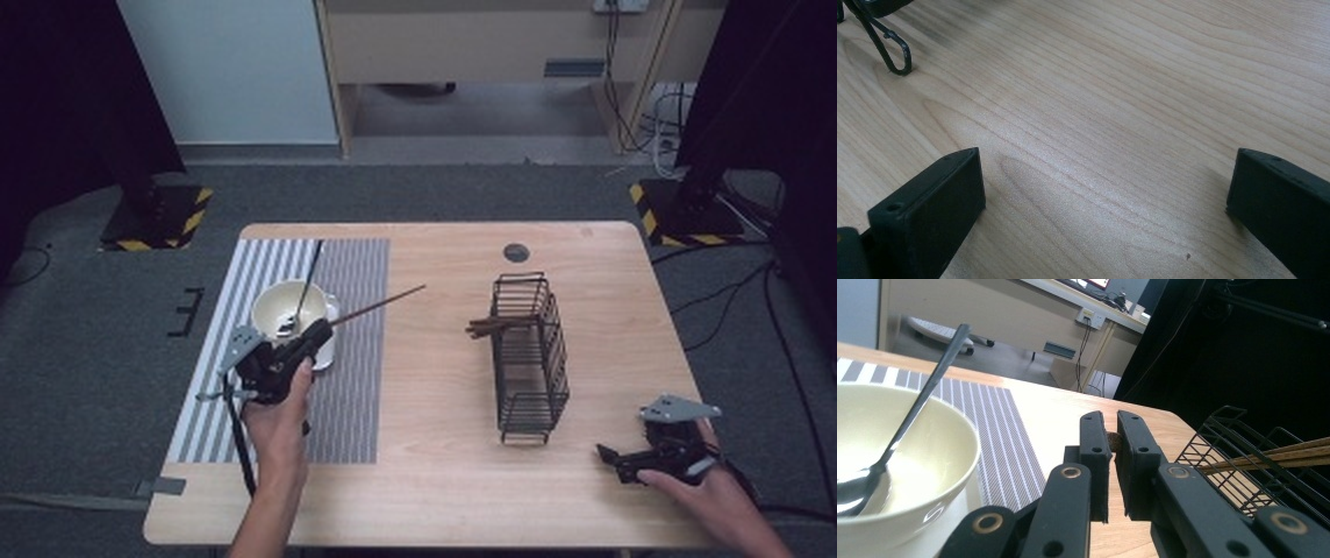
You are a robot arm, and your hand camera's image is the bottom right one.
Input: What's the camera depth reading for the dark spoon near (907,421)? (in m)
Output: 0.18
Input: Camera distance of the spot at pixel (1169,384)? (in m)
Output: 1.66
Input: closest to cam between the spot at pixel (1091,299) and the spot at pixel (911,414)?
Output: spot at pixel (911,414)
